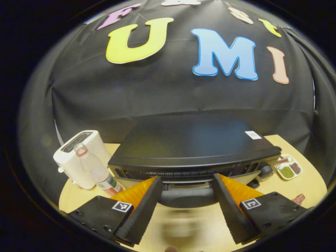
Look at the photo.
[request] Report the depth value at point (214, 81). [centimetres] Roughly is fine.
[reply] 42 centimetres
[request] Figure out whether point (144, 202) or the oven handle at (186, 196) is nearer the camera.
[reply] Point (144, 202)
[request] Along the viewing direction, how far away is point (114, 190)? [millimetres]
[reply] 235 millimetres
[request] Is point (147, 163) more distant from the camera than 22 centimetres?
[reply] Nope
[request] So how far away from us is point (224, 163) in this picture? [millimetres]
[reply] 149 millimetres
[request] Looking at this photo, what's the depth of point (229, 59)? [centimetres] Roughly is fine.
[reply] 36 centimetres
